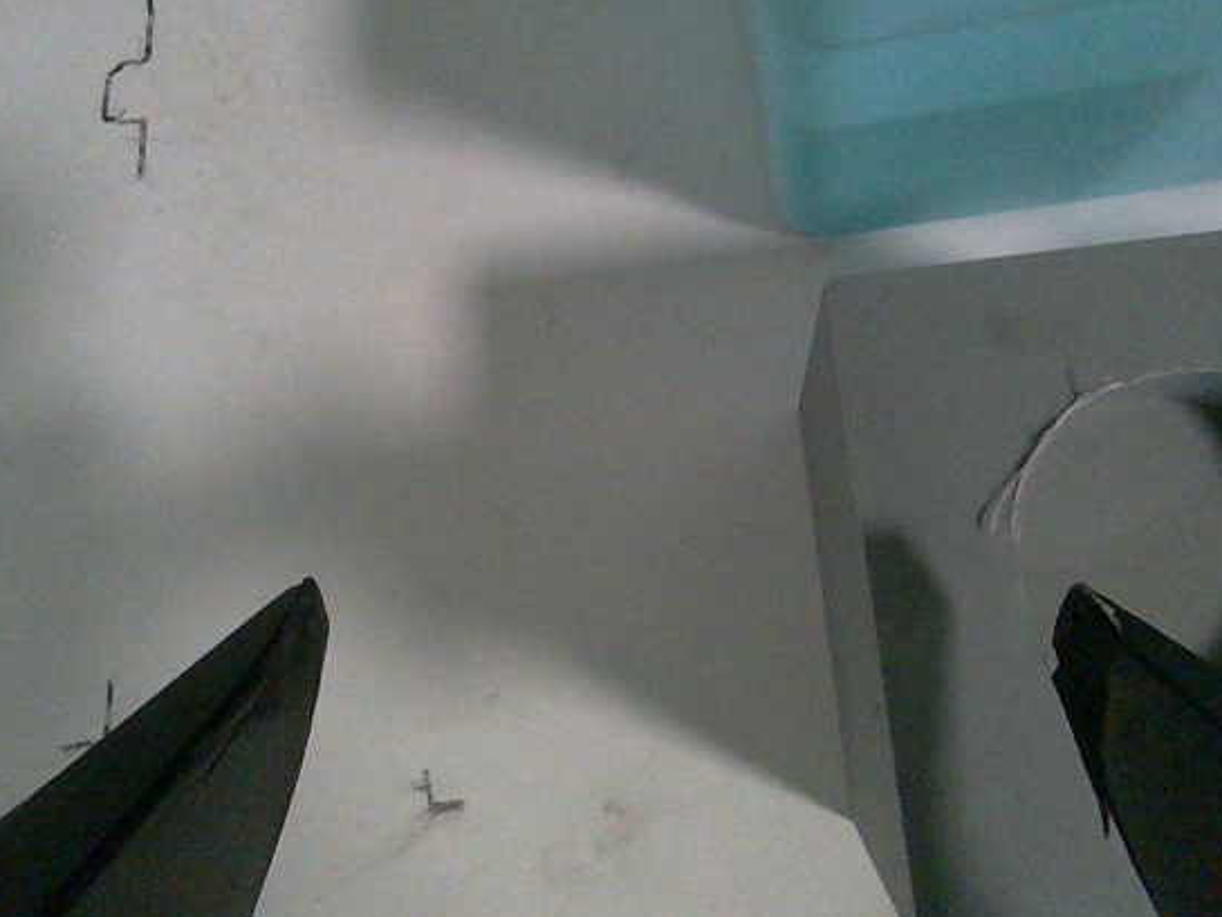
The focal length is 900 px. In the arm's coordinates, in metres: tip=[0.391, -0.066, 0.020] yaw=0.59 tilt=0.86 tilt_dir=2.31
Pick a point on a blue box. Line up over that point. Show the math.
Blue box: pixel (996, 32)
Going straight down, the gripper lands at: (697, 650)
Offset right in the image ≈ 0.050 m
Offset up in the image ≈ 0.085 m
Image right, in the arm's axes = (cos(yaw), sin(yaw)) = (cos(0.59), sin(0.59)) = (0.831, 0.556)
Image up, in the arm's axes = (-sin(yaw), cos(yaw)) = (-0.556, 0.831)
Move = offset right × image right + offset up × image up = 0.050 × (0.831, 0.556) + 0.085 × (-0.556, 0.831) = (-0.006, 0.098) m
New position = tip + move = (0.391, -0.066) + (-0.006, 0.098) = (0.385, 0.032) m
Length of the move = √((-0.006)² + 0.098²) = 0.098 m
Lined up to begin with (within 0.02 m)? 0.098 ≥ 0.02, so no
